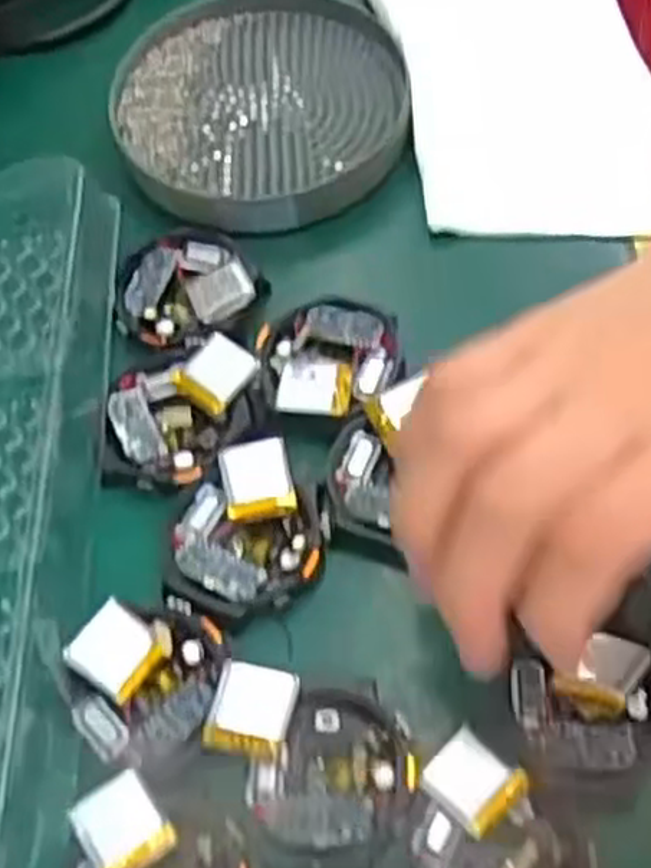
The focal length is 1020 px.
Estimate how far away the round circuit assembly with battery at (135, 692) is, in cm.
29.0
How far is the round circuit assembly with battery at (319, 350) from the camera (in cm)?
34.0
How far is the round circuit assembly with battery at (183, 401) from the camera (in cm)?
33.3
